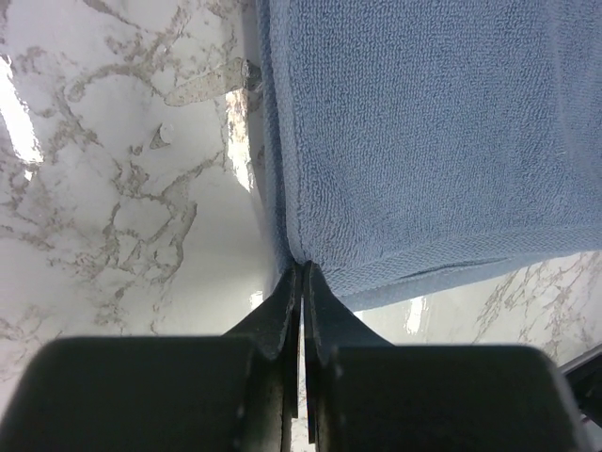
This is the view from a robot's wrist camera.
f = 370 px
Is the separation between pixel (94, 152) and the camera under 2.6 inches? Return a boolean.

false

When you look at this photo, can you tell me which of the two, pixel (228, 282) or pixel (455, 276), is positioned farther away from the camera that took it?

pixel (455, 276)

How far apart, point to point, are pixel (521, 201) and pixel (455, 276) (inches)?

2.0

